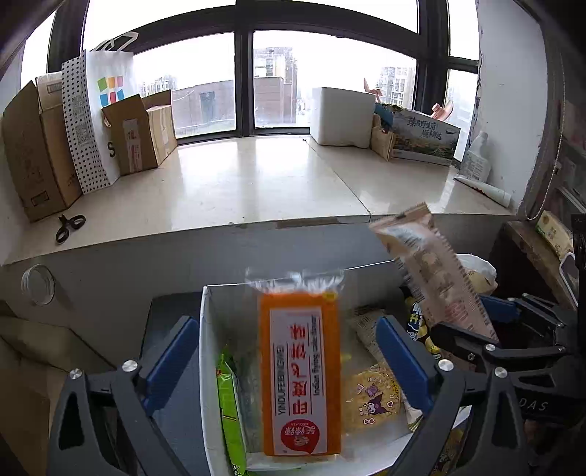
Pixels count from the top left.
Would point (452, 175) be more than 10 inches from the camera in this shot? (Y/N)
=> Y
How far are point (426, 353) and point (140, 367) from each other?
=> About 114 millimetres
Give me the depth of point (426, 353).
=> About 74 millimetres
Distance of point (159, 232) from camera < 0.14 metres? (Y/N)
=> N
